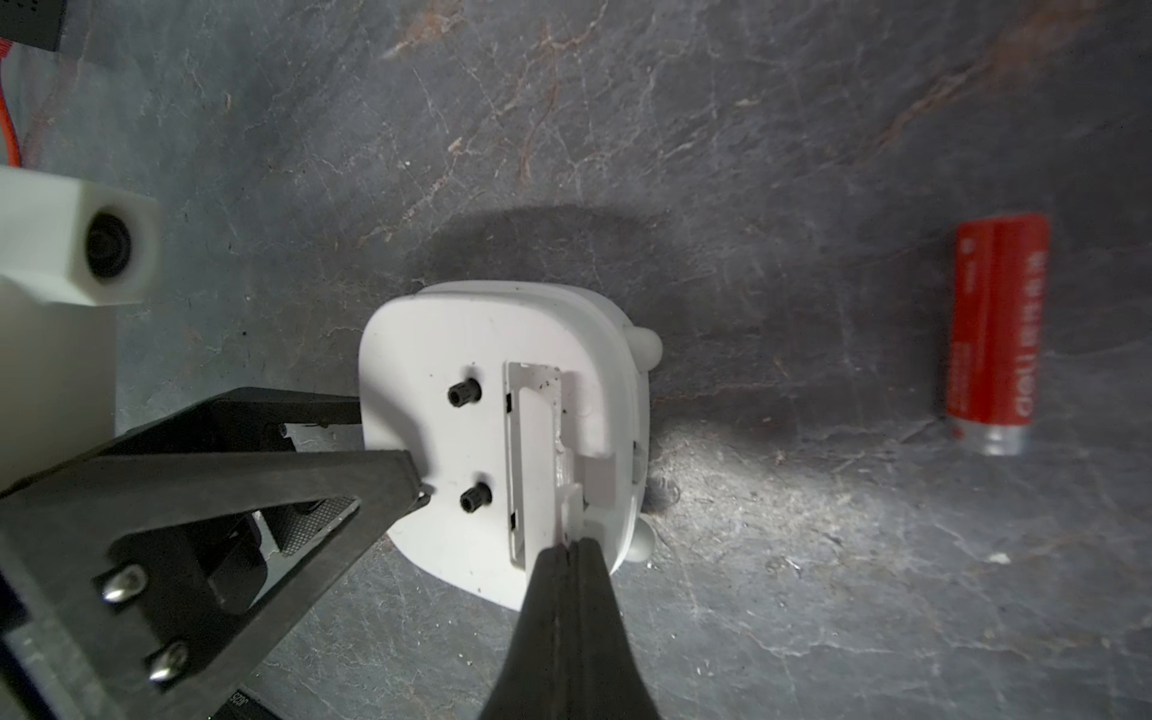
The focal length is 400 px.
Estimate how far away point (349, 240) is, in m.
0.179
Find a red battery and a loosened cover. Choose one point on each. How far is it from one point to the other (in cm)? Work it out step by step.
Red battery: at (998, 336), depth ≈ 8.6 cm
Loosened cover: at (535, 448), depth ≈ 10.2 cm
Offset in the image plane ≈ 10.4 cm
Depth offset = 10.2 - 8.6 = 1.6 cm
Total distance = sqrt(offset in the image plane^2 + depth offset^2) = sqrt(10.4^2 + 1.6^2) = 10.5 cm
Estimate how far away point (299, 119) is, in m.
0.178
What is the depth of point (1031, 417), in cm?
9.4
